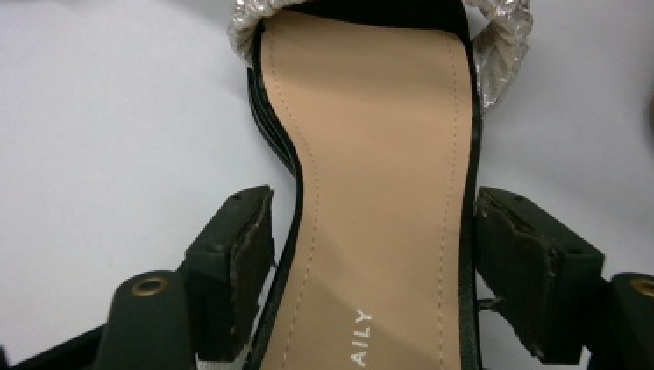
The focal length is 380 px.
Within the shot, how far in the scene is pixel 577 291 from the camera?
6.5 centimetres

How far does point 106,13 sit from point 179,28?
0.038 meters

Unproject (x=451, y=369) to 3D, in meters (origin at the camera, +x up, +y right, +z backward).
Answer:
(-0.041, 0.028, -0.082)

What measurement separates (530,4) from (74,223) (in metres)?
0.201

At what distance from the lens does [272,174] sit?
0.143 metres

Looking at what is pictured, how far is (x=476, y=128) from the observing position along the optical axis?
0.406 ft

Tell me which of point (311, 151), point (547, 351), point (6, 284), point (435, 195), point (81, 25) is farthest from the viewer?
point (81, 25)

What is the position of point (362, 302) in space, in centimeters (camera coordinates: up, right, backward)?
(-2.8, 0.9, -9.2)

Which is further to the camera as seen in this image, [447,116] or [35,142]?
[35,142]

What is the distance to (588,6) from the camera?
154 millimetres

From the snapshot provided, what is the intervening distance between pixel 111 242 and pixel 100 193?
0.81 inches

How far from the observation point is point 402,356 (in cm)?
8.4

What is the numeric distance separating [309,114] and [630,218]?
115 mm

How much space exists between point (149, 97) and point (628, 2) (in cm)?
20.2

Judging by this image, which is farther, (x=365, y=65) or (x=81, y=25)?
(x=81, y=25)

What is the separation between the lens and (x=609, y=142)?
135 millimetres

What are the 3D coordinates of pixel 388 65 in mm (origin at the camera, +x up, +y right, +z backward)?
(43, 22, -136)

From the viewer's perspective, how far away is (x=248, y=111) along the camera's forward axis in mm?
153

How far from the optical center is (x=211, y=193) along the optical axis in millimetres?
143

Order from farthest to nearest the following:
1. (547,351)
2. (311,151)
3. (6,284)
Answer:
1. (6,284)
2. (311,151)
3. (547,351)

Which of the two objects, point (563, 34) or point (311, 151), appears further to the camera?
point (563, 34)

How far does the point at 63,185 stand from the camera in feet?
0.493

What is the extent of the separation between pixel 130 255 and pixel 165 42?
9.2 cm
